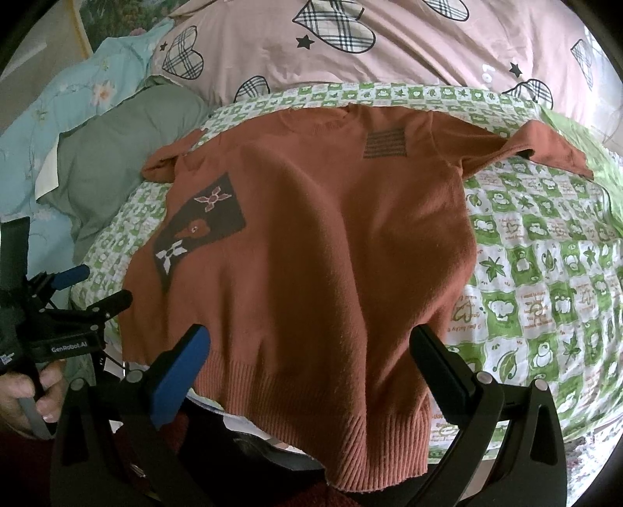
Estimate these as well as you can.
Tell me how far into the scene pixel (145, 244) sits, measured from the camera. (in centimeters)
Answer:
Around 33.3 centimeters.
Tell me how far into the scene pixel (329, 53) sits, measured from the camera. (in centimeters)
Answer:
Around 44.2 centimeters.
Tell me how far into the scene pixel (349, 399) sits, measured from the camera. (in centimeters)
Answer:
Around 13.6 centimeters.
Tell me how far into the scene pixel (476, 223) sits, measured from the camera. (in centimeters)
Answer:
Around 21.1 centimeters.
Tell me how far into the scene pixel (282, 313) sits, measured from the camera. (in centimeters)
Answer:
Around 21.6 centimeters.
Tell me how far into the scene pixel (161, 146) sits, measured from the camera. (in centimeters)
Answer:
Around 53.6 centimeters.
